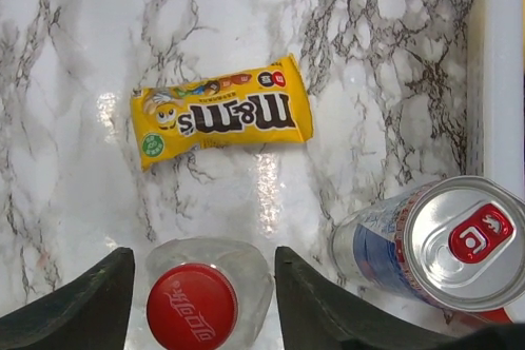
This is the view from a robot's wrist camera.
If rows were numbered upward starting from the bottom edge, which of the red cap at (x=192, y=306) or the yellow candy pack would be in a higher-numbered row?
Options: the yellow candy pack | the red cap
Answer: the yellow candy pack
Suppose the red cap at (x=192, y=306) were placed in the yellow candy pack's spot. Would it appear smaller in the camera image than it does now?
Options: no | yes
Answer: yes
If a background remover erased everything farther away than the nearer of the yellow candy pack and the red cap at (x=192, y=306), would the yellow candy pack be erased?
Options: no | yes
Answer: yes
